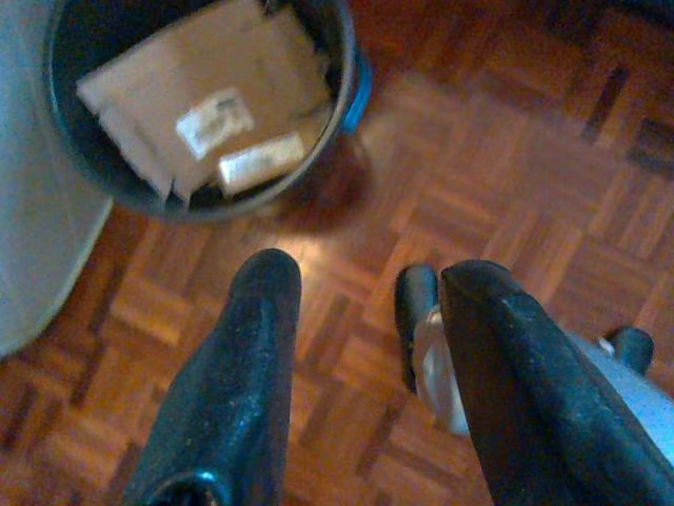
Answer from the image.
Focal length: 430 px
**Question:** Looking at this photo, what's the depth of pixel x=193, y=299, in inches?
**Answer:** 27.7 inches

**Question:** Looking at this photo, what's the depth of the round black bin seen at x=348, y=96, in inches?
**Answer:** 16.5 inches

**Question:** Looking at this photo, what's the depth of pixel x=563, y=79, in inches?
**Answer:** 25.8 inches

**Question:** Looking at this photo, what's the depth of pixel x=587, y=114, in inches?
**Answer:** 25.6 inches

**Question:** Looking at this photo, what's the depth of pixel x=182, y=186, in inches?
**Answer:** 20.1 inches

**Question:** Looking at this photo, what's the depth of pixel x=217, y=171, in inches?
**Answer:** 20.9 inches

